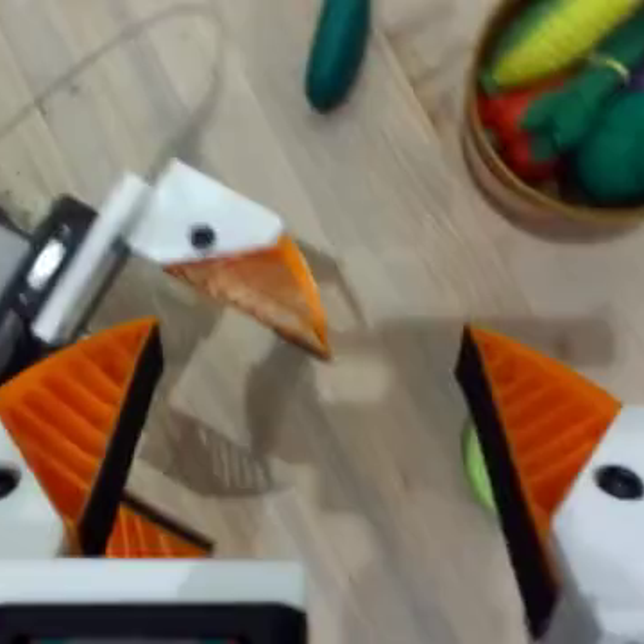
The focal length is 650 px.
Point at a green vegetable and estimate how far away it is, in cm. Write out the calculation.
Pixel: (333, 68)
Edge pixels: (311, 47), (361, 60)
Span in pixels = √((361 − 311)² + (60 − 47)²) = 52 px
True span ≈ 3.2 cm
Distance = focal length × true span / span in pixels = 650 × 3.2 / 52 = 40.0 cm
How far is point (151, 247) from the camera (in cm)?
25.9
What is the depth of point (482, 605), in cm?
42.2
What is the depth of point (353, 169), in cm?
42.7
